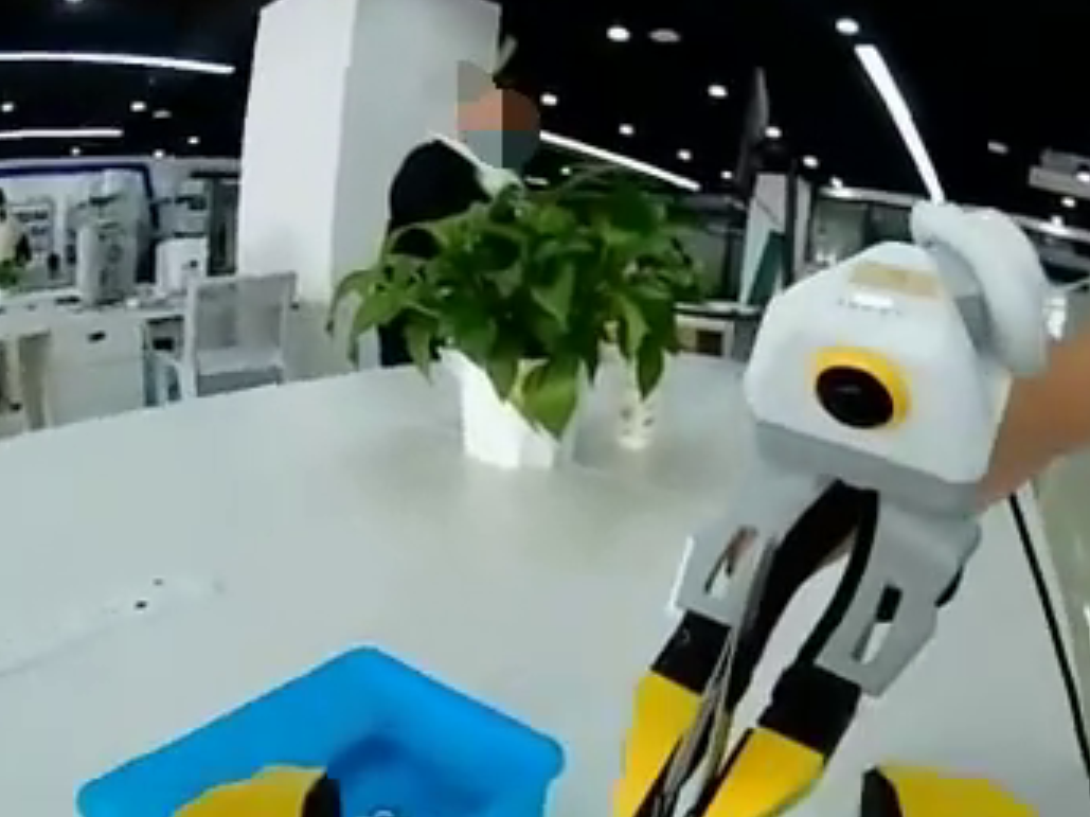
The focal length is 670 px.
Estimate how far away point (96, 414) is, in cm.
202.3
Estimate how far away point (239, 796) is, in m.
0.09
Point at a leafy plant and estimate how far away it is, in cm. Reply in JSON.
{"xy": [541, 274], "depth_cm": 61.5}
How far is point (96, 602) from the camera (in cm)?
37.7
